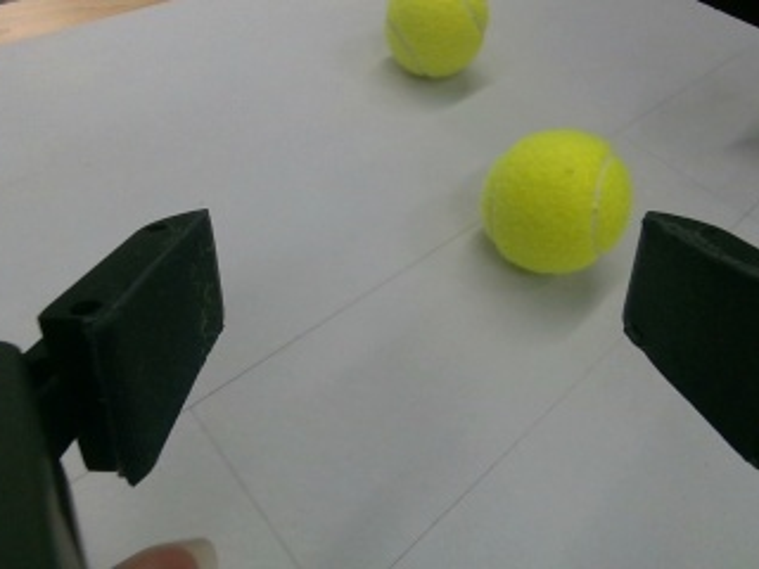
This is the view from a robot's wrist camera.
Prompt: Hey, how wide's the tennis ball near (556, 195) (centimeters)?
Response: 6.2 centimeters.

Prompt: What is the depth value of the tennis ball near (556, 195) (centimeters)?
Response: 21.2 centimeters.

